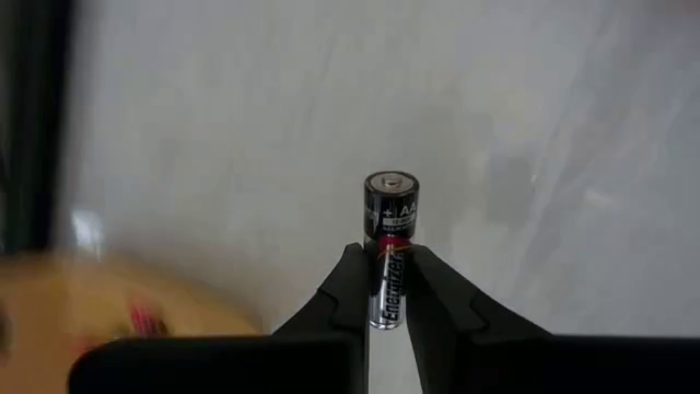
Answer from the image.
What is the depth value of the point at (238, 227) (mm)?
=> About 199 mm.
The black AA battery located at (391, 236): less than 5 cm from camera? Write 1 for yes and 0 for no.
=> 0
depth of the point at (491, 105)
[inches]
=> The point at (491, 105) sits about 6.4 in away.
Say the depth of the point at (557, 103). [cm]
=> Maybe 15.7 cm.
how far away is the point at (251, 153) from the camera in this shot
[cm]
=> 18.9 cm, roughly.
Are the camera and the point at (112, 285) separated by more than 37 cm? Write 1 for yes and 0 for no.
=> 0
